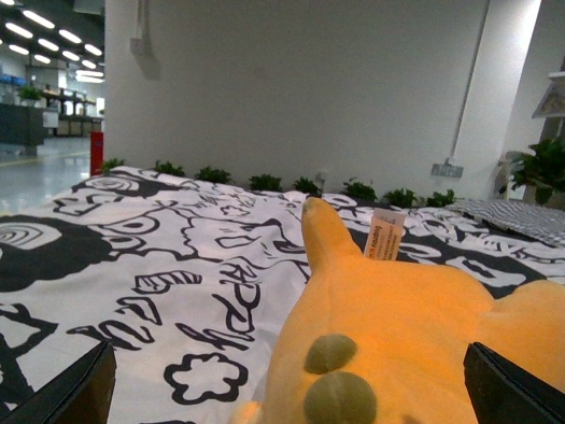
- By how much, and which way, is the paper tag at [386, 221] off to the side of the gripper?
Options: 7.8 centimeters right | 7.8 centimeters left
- 7.8 centimeters right
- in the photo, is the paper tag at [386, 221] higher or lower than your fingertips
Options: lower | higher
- higher
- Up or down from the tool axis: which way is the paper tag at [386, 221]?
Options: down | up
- down
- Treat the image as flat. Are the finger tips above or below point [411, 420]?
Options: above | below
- above
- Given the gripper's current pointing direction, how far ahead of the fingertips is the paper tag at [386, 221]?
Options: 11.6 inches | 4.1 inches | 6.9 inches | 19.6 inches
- 6.9 inches
